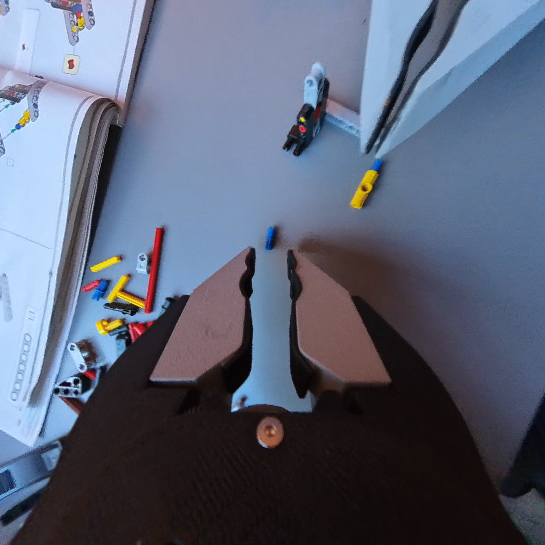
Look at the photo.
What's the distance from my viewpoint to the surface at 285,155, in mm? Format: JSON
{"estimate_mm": 160}
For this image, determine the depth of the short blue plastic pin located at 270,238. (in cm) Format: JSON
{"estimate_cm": 15.6}
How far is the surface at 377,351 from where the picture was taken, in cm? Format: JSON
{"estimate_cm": 7.2}
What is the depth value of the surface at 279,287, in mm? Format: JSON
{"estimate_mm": 161}
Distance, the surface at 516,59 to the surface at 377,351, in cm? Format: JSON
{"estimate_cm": 20.9}
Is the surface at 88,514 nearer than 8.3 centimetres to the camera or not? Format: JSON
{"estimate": true}
